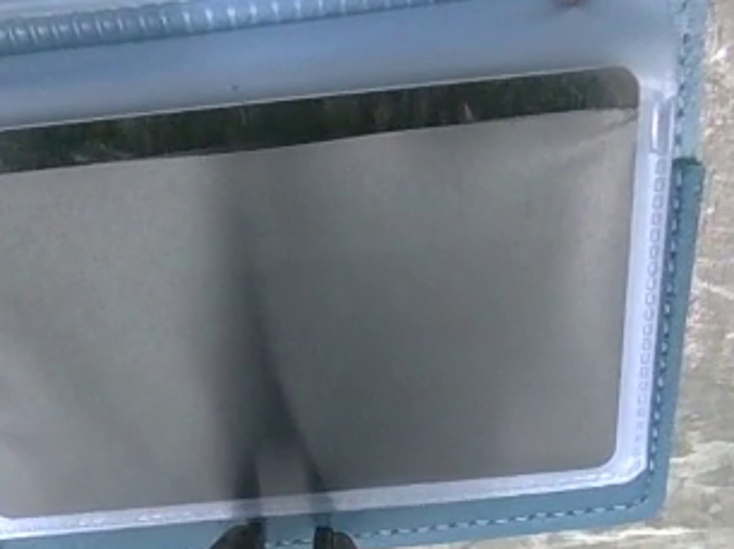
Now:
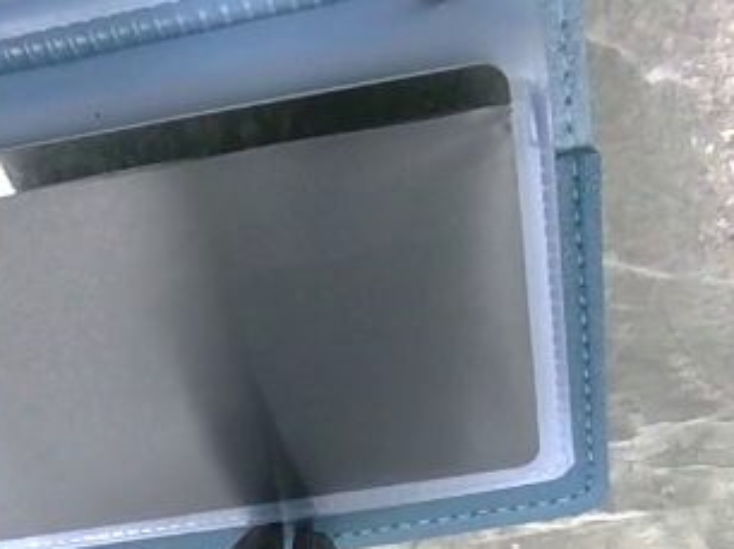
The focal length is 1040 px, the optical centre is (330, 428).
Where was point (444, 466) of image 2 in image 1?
[514, 464]
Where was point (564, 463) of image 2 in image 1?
[635, 467]
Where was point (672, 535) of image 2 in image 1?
out of view
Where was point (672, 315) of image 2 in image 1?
out of view
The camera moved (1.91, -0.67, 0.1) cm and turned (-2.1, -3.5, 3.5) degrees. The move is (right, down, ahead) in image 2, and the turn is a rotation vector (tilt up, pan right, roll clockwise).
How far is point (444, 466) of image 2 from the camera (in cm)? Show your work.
Match in image 1: (514, 464)
Lens distortion: small
Corrected for the turn = (514, 464) rotated by (2.1, 3.5, -3.5) degrees = (581, 413)
Disparity in x = 581 - 444 = 137 px
Pixels from centre = 581 - 330 = 251 px
Depth = (focal length × move right - pixels from centre × move ahead) / disparity = (1040 × 1.91 - 251 × 0.1) / 137 = (1986.4 - 25.1) / 137 = 1961.3 / 137 = 14.3 cm
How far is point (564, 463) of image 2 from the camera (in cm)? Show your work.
Match in image 1: (635, 467)
Lens distortion: small
Corrected for the turn = (635, 467) rotated by (2.1, 3.5, -3.5) degrees = (706, 408)
Disparity in x = 706 - 564 = 142 px
Pixels from centre = 706 - 330 = 376 px
Depth = (focal length × move right - pixels from centre × move ahead) / disparity = (1040 × 1.91 - 376 × 0.1) / 142 = (1986.4 - 37.6) / 142 = 1948.8 / 142 = 13.7 cm
